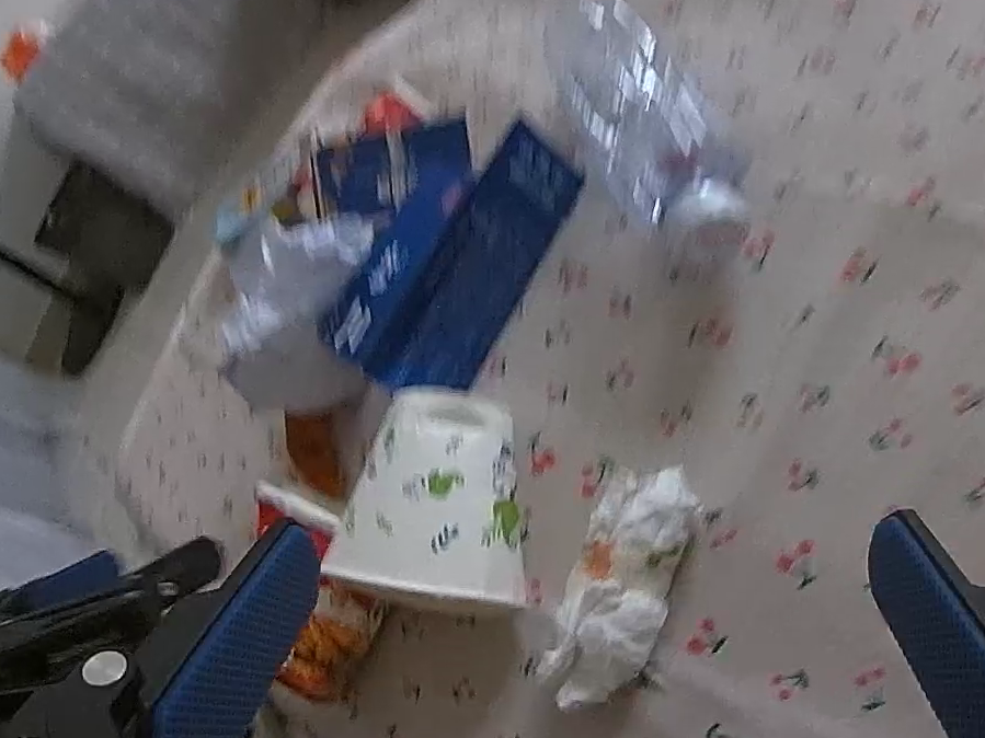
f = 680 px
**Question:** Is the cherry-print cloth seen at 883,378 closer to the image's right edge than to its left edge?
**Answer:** yes

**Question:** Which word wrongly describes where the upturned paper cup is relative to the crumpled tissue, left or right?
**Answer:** right

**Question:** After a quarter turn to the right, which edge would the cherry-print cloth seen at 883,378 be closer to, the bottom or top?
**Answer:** bottom

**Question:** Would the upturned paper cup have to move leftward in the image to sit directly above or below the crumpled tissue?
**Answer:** no

